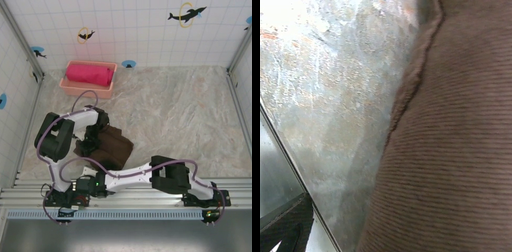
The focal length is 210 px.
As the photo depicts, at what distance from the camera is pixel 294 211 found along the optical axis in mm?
81

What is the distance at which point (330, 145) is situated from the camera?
93 mm

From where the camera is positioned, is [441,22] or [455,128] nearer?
[455,128]

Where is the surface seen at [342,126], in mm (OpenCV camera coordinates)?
(-19, 0, 95)

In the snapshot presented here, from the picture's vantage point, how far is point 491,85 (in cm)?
6.0

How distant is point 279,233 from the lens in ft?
0.237

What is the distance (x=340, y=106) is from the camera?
94mm

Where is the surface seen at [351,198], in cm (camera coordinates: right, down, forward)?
(-1.6, 3.5, 10.1)

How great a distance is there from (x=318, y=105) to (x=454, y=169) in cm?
6.1

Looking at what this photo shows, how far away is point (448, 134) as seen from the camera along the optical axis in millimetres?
65

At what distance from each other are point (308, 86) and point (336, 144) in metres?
0.027

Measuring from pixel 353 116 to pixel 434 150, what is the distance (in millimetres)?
45

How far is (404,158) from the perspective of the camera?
0.074 metres

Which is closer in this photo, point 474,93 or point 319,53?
point 474,93

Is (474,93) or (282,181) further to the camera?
(282,181)

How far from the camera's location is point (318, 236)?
3.78 inches

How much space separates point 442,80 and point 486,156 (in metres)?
0.032

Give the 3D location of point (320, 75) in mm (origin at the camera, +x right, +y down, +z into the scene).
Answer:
(-27, -21, 88)

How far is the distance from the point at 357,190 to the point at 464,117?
6.4cm

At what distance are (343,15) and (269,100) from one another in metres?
0.048

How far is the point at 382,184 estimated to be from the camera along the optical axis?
7.9 cm
